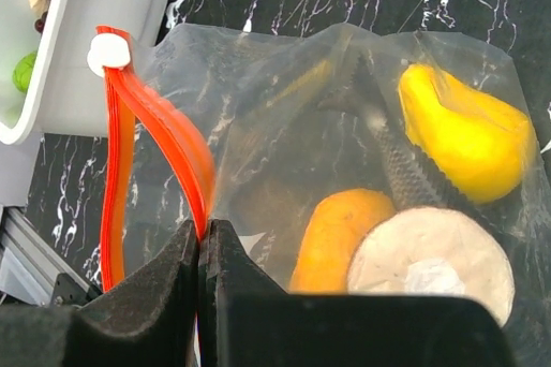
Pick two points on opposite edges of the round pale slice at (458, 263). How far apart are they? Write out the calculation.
Physical span ≈ 7.0 cm
Edge pixels: (362, 243), (512, 275)
Apparent span = √((512 − 362)² + (275 − 243)²) = 153 px
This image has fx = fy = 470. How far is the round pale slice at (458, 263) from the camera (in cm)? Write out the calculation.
Depth = focal length × physical span / apparent span = 470 × 7.0 / 153 = 21.5 cm
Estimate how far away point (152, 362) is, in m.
0.064
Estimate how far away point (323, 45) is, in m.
0.393
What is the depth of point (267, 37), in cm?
44.1
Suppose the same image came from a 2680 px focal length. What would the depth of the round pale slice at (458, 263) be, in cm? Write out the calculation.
Depth = focal length × physical span / apparent span = 2680 × 7.0 / 153 = 122.6 cm
